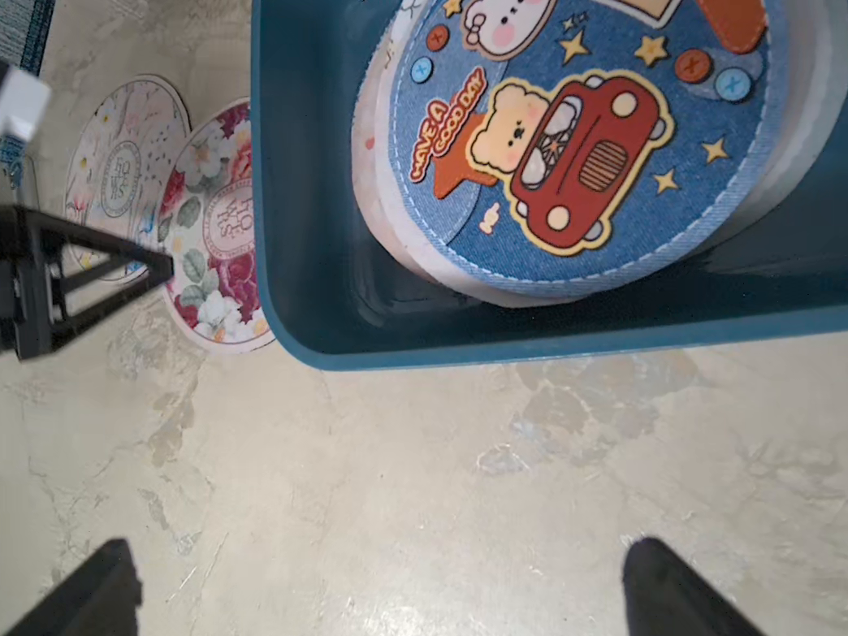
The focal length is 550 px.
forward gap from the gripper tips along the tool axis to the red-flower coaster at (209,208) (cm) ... 34.2
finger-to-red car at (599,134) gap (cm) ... 20.8
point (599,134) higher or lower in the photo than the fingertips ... higher
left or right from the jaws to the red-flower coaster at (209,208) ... left
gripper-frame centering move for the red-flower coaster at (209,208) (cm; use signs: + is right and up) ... [-13.9, -6.5]
